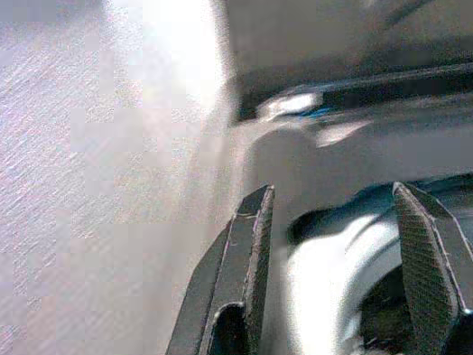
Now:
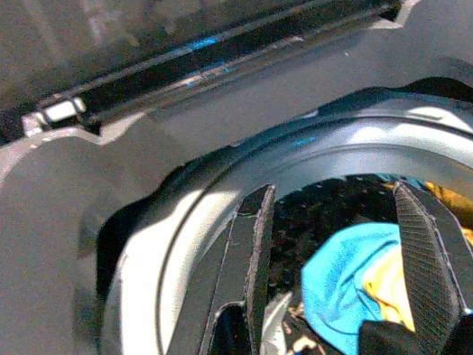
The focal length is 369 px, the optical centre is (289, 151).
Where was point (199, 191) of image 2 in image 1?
[371, 218]
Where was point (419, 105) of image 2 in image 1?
out of view
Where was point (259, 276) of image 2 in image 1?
on the gripper
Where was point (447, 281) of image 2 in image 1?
on the gripper
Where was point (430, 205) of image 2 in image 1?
on the gripper
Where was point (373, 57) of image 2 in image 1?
out of view
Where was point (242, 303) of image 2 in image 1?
on the gripper
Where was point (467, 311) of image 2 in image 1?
on the gripper
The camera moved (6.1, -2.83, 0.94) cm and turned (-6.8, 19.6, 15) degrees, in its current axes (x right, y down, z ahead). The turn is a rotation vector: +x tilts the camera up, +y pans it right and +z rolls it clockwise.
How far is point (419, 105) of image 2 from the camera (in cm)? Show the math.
In image 1: out of view, so can't triangulate
Depth ≈ 42.7 cm
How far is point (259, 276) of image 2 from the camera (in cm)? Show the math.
In image 1: it moves with the camera, so can't triangulate
Depth ≈ 7.8 cm
